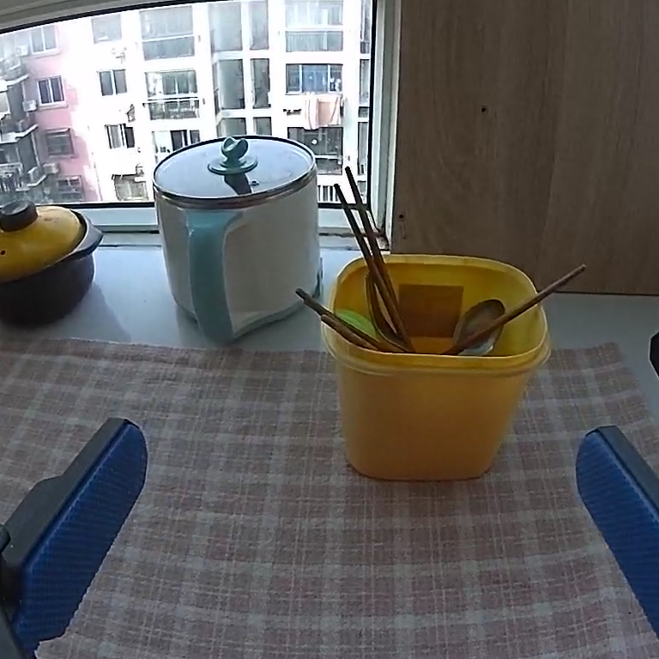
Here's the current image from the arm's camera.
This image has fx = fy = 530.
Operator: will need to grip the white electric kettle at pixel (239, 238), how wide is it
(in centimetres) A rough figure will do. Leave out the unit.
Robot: 16
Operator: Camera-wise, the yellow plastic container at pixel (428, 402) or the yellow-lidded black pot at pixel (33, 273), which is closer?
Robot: yellow plastic container
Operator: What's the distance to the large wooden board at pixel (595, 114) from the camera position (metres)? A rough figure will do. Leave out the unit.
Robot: 0.51
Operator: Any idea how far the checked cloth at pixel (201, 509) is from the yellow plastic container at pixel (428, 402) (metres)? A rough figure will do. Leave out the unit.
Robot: 0.19
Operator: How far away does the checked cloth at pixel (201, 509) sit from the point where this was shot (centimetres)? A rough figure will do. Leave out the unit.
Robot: 36
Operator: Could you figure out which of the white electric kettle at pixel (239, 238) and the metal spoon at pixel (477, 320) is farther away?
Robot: white electric kettle
